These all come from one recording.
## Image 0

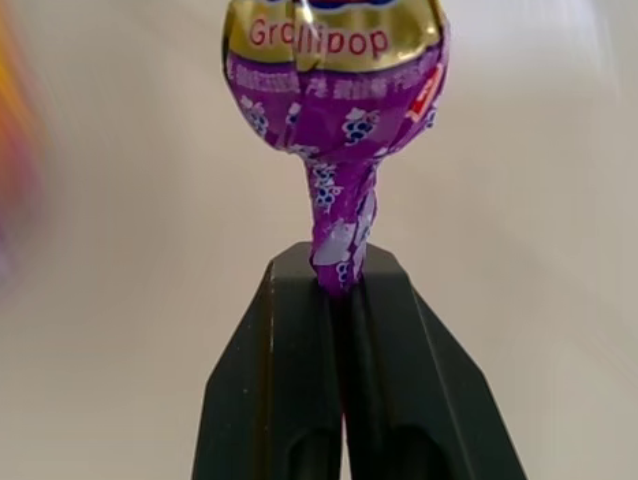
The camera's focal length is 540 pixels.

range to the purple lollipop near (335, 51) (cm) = 6
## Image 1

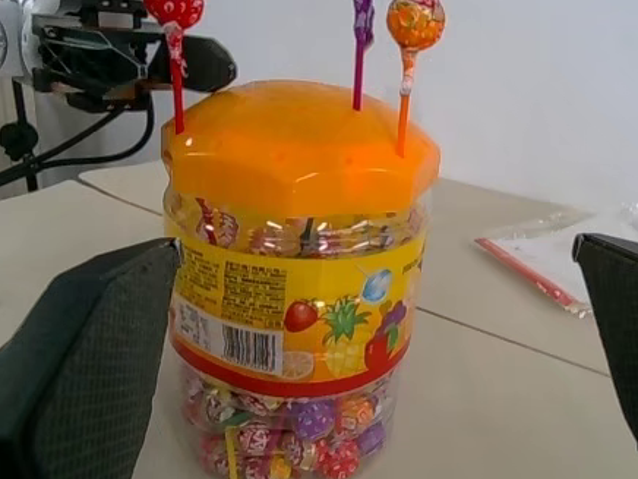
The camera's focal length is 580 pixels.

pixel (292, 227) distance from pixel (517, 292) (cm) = 31
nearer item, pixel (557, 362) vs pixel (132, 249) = pixel (132, 249)
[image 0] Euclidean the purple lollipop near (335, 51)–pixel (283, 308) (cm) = 3
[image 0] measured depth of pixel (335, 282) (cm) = 8
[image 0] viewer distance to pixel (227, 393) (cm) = 6
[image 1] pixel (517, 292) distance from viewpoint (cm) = 47
